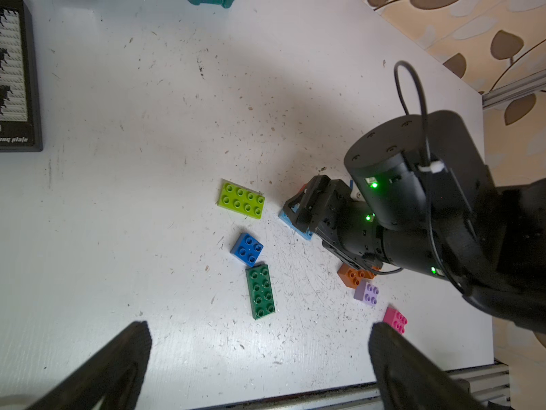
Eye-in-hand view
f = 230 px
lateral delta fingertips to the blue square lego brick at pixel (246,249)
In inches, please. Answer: 0.7 inches to the left
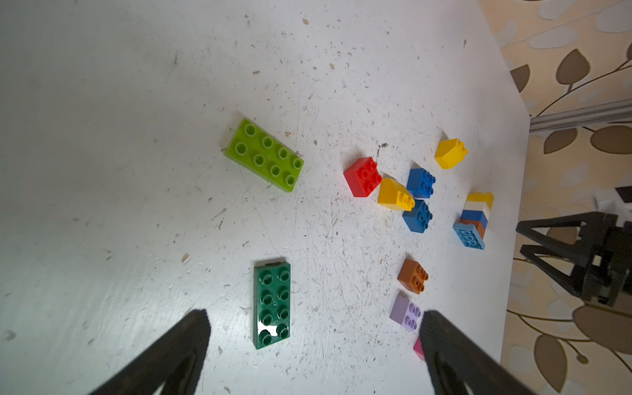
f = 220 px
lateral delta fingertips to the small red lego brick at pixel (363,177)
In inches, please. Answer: 2.0 inches to the right
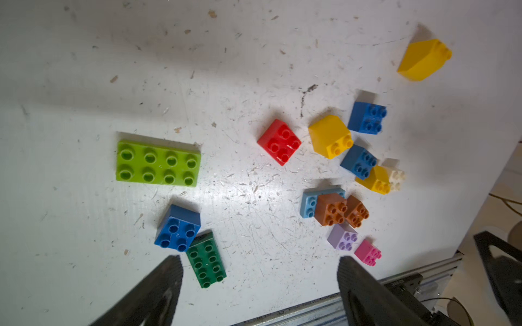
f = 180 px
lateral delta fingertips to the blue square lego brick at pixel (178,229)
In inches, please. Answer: 3.0 inches to the left
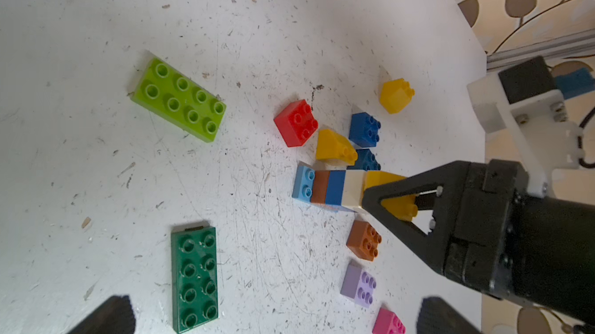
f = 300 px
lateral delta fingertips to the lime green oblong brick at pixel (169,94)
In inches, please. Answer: 2.9 inches to the left
